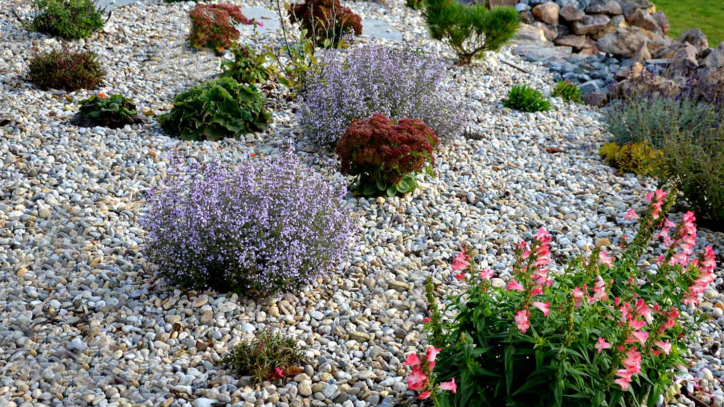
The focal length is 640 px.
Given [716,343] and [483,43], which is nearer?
[716,343]

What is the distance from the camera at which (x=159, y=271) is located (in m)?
4.02

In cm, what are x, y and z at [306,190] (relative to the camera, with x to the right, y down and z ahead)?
(-36, -8, 410)

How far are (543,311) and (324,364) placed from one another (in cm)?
136

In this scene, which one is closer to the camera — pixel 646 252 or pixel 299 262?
pixel 299 262

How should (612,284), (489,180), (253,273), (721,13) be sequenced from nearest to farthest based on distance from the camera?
(612,284)
(253,273)
(489,180)
(721,13)

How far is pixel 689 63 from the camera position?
8.16 metres

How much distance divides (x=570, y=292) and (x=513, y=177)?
10.2ft

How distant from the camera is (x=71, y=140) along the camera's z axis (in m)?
5.59

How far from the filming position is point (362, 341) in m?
3.70

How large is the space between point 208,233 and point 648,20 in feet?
34.0

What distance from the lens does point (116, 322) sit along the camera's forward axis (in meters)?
3.64

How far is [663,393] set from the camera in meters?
3.12

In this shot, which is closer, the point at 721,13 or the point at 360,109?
the point at 360,109

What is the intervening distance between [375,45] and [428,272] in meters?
3.78

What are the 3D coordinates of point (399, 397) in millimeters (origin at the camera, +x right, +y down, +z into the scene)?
(190, 989, 3237)

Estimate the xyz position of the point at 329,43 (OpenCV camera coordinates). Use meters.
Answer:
(-0.39, -1.88, 7.48)

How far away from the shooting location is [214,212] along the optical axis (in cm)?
375

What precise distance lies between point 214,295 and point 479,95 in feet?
15.9

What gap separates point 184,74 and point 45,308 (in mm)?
4147

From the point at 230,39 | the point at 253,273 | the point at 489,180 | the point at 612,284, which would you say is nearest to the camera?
the point at 612,284

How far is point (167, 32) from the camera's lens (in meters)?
8.48

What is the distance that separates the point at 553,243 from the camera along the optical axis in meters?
4.91
